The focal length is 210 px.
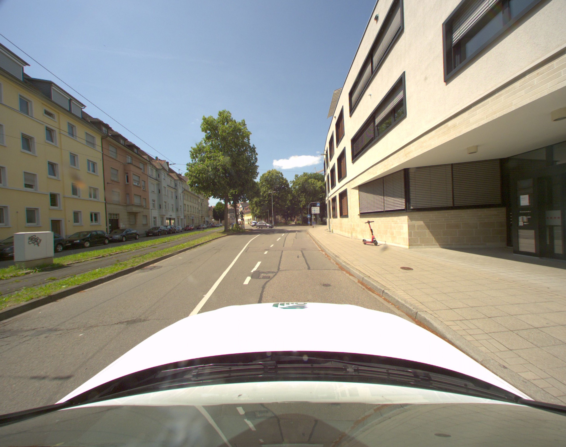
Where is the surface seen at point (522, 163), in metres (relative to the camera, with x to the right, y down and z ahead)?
(9.16, -2.26, 8.25)

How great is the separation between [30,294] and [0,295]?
4.15ft

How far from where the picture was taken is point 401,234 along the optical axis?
9350mm

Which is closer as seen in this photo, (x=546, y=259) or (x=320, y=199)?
(x=546, y=259)

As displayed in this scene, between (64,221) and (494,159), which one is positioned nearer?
(494,159)

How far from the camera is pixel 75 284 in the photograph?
224 inches

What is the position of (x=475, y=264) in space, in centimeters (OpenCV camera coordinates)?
(485, 107, 546)

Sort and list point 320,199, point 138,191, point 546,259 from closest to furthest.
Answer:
point 546,259 → point 138,191 → point 320,199

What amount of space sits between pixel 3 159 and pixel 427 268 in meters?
27.7

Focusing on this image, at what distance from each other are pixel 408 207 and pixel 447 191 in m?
1.52

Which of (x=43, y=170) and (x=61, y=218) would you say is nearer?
(x=43, y=170)

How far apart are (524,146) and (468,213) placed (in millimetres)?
2601

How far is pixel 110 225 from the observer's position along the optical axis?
1128 inches

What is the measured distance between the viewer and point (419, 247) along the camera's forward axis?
865 cm

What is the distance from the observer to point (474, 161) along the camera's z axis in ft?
27.0

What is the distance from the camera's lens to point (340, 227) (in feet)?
59.8

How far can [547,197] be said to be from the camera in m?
6.55

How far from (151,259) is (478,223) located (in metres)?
13.5

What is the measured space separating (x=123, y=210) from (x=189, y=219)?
128 feet

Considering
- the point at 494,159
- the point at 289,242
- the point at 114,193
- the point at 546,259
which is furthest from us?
the point at 114,193

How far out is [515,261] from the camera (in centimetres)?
556

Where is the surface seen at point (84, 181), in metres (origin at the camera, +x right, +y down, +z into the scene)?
(-22.94, -4.60, 24.03)

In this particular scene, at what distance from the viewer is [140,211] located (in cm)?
3503
